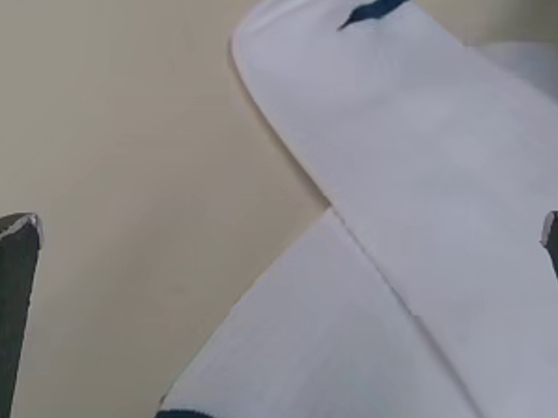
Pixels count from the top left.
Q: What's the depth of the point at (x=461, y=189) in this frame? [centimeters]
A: Around 23.2 centimeters
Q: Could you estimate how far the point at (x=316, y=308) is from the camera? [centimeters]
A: Around 19.9 centimeters
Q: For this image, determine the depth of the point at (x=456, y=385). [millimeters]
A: Around 193 millimeters
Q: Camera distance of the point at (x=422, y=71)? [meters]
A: Around 0.264 meters
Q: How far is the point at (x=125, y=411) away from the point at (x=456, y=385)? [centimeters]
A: Around 8.3 centimeters
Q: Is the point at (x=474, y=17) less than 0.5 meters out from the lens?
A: Yes
